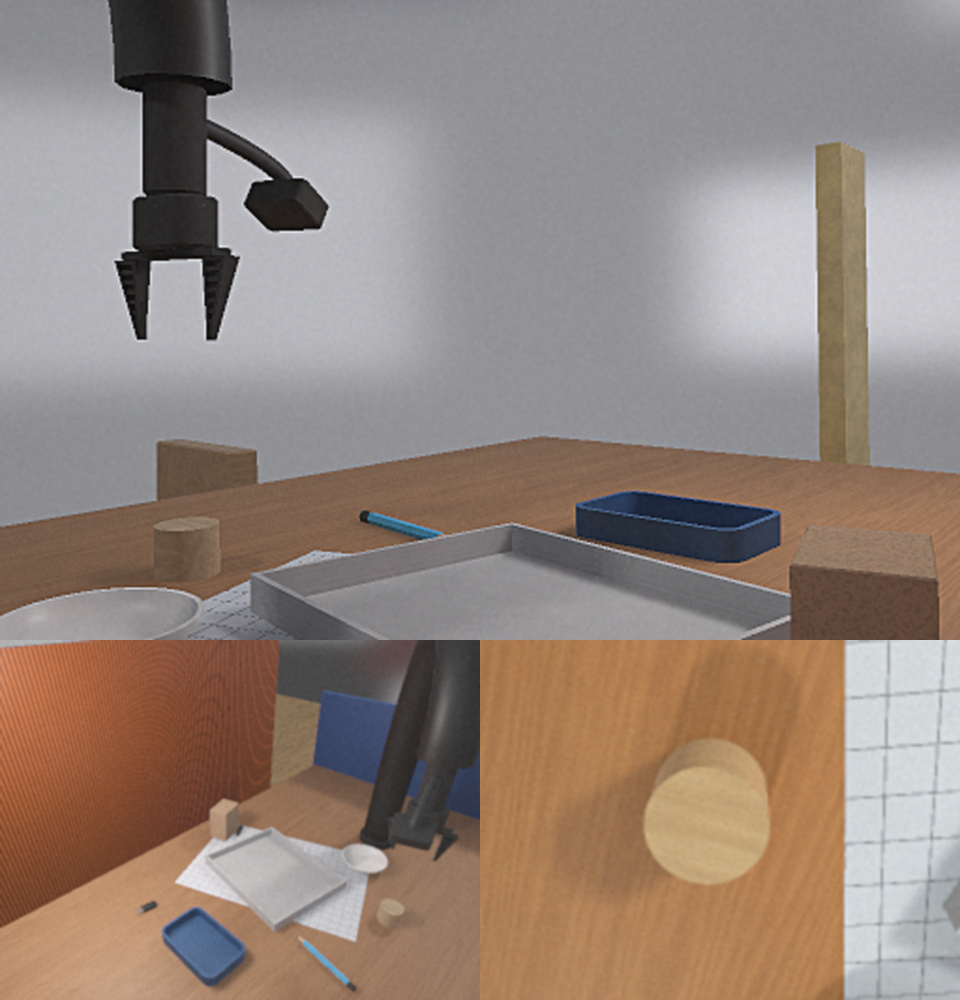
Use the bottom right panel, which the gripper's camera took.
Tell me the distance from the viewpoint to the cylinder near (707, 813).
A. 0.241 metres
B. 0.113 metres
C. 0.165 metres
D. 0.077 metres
A
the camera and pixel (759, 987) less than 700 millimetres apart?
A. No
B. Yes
B
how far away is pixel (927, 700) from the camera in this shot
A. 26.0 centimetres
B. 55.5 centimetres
A
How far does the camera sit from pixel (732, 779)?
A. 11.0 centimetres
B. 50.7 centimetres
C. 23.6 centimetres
C
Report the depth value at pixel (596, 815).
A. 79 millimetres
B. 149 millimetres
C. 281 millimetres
C
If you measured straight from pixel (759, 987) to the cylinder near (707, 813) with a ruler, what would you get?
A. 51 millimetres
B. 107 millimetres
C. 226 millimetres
B
